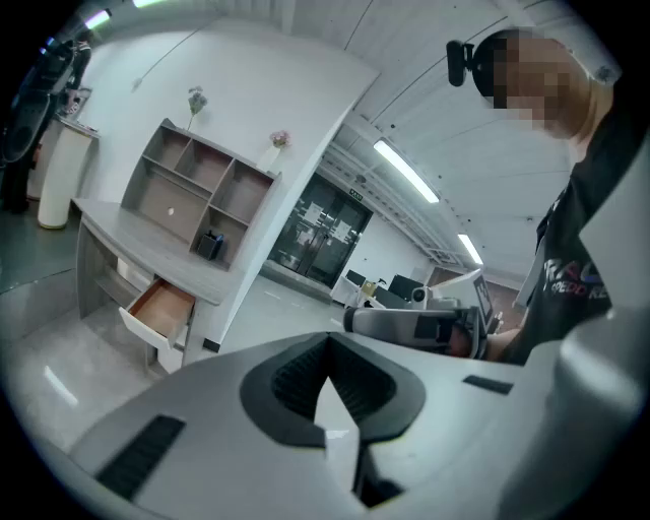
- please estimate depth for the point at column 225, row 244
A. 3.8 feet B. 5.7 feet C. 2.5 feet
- C.
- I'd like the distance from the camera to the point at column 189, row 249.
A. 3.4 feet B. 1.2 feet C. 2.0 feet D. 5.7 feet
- C.
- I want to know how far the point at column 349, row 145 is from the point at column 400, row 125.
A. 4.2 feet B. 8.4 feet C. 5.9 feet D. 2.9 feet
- D.
